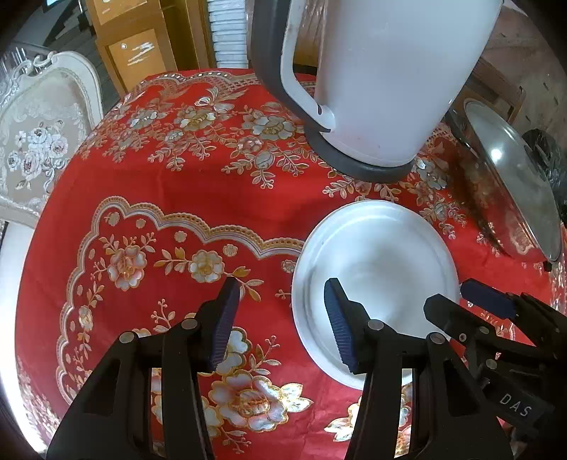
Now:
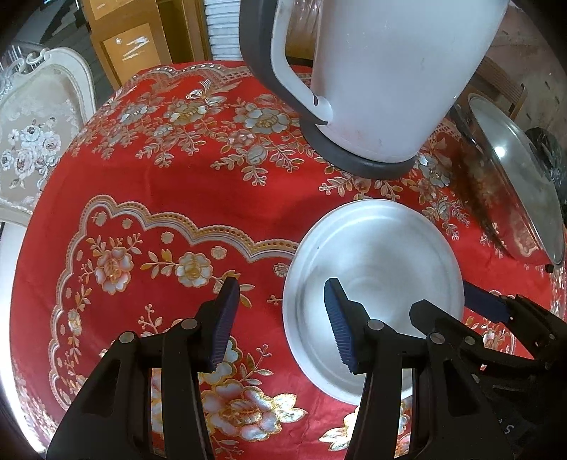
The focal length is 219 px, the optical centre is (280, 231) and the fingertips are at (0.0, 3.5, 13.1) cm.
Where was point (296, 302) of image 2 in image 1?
[303, 295]
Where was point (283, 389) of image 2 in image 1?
[290, 379]
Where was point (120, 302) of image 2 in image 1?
[133, 298]
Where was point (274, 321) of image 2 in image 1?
[282, 314]
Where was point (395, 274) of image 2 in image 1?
[396, 271]
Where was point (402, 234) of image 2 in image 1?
[401, 233]
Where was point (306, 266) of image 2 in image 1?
[312, 262]
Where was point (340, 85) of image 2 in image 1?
[342, 93]
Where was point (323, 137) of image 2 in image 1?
[326, 143]
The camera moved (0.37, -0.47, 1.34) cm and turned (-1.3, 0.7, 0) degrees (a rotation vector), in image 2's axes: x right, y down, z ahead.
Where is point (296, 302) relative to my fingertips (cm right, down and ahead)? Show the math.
Same point in image 1: (303, 295)
Lens distortion: too large to triangulate
Depth by eye ≈ 11.0 cm
Right of the camera = (x − centre x) × depth ÷ focal length = (296 − 280) × 11.0 ÷ 219 = 0.8 cm
Down from the camera = (y − centre y) × depth ÷ focal length = (302 − 231) × 11.0 ÷ 219 = 3.6 cm
From the fingertips = (right, down, depth) − fingertips = (0.8, 3.6, 11.0) − (0.0, 3.5, 13.1) = (0.8, 0.1, -2.1) cm
Would closing now pinch that exact spot? yes
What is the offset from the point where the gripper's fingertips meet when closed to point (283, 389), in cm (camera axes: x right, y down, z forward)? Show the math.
Same point in image 1: (290, 379)
Lens distortion: too large to triangulate
Depth by eye ≈ 12.7 cm
Right of the camera ≈ 0.2 cm
Down from the camera ≈ 11.4 cm
From the fingertips = (right, down, depth) − fingertips = (0.2, 11.4, 12.7) − (0.0, 3.5, 13.1) = (0.2, 7.9, -0.4) cm
Would closing now pinch that exact spot? no
